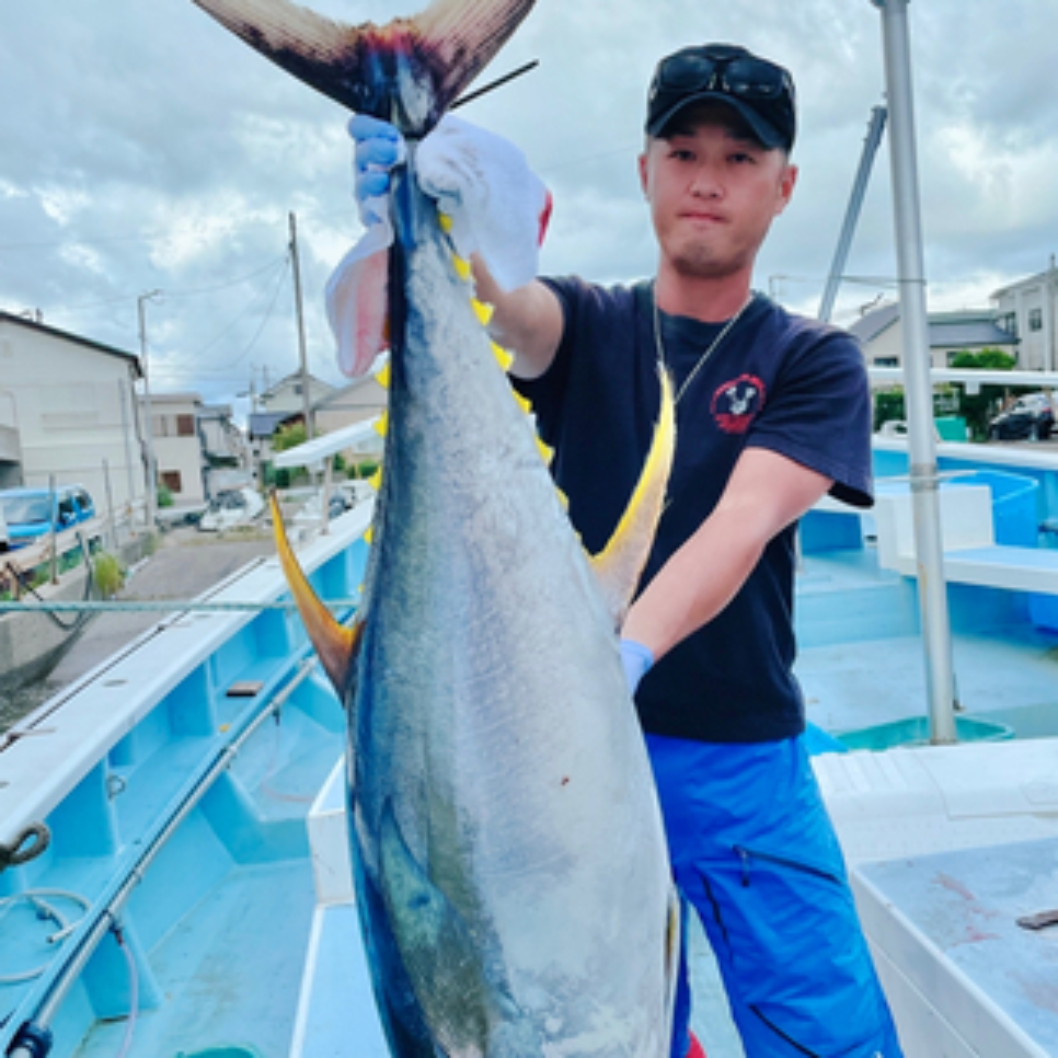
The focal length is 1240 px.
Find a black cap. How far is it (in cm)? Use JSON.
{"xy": [724, 87], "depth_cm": 152.7}
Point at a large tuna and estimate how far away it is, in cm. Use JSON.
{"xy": [494, 708], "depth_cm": 113.5}
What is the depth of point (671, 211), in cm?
160.3
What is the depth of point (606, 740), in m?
1.137
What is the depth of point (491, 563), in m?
1.172
